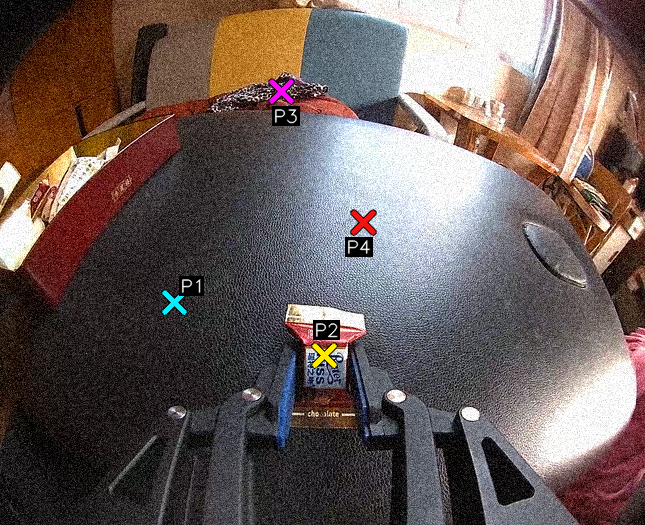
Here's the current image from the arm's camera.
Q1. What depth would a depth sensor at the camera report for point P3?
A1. around 51.8 centimetres

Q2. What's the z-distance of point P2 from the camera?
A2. around 10.2 centimetres

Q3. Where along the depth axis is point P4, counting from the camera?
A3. around 20.0 centimetres

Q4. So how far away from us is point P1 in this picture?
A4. around 13.9 centimetres

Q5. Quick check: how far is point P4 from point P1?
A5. around 15.6 centimetres

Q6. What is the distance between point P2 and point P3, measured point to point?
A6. around 69.7 centimetres

